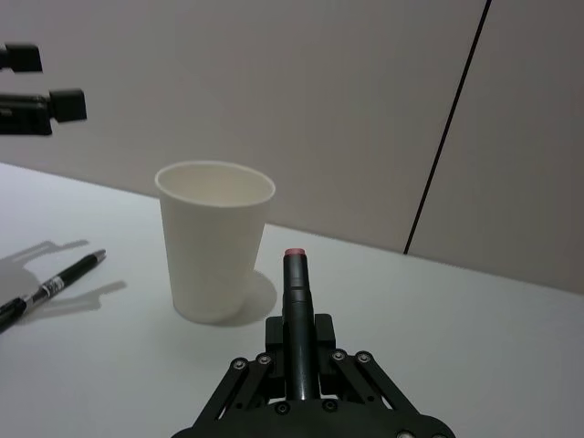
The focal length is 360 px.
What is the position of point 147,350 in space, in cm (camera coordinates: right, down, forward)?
(-10.3, 9.5, 25.9)

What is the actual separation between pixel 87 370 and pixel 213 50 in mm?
330

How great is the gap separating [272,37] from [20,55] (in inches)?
8.84

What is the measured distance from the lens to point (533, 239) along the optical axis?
407 millimetres

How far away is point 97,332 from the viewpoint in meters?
0.267

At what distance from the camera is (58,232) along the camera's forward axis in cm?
37.5

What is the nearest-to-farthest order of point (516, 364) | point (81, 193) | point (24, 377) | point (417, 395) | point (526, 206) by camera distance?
1. point (24, 377)
2. point (417, 395)
3. point (516, 364)
4. point (526, 206)
5. point (81, 193)

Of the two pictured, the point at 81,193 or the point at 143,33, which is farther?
the point at 81,193

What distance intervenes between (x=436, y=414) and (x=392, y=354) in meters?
0.055

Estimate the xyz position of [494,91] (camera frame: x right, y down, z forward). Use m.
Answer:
(0.203, -0.127, 0.355)

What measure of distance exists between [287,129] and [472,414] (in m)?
0.319

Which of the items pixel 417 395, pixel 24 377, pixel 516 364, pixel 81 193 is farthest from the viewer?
pixel 81 193

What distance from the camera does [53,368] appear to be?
0.234 m

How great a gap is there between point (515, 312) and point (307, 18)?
1.223ft

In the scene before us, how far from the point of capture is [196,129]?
43.4cm

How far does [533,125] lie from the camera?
1.180 feet

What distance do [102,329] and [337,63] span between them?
1.077 ft

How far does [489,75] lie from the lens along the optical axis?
1.148 ft

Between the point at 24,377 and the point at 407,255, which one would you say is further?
the point at 407,255

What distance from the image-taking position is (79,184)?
18.97 inches

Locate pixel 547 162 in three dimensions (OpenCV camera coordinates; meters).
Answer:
(0.269, -0.059, 0.371)

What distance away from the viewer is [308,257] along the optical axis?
0.407 m

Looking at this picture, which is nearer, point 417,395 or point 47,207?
point 417,395
